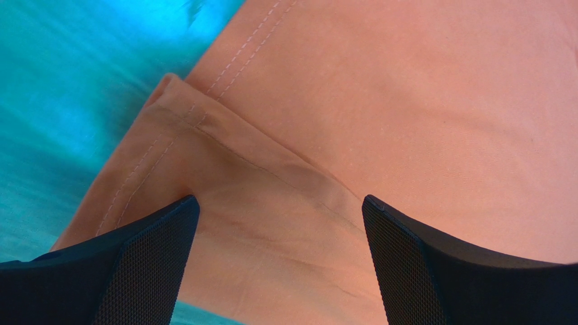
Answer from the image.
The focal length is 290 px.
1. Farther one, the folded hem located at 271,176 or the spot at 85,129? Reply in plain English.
Of the pair the folded hem located at 271,176 and the spot at 85,129, the one farther out is the folded hem located at 271,176.
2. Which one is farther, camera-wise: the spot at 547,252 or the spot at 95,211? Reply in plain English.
Seen from the camera, of the spot at 547,252 and the spot at 95,211 the further one is the spot at 547,252.
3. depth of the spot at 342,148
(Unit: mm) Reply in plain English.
By my estimate, the spot at 342,148 is 173 millimeters from the camera.
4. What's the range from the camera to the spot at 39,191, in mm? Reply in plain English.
Along the camera's viewing axis, the spot at 39,191 is 128 millimeters out.
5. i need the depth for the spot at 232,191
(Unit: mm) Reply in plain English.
Looking through the camera, the spot at 232,191 is about 155 millimeters away.
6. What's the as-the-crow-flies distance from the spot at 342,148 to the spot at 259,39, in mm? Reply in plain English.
A string stretched from the spot at 342,148 to the spot at 259,39 would measure 76 millimeters.
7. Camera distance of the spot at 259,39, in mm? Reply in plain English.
Looking through the camera, the spot at 259,39 is about 140 millimeters away.
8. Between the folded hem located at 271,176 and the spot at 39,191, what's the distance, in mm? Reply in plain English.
Measured in 3D, the distance from the folded hem located at 271,176 to the spot at 39,191 is 105 millimeters.
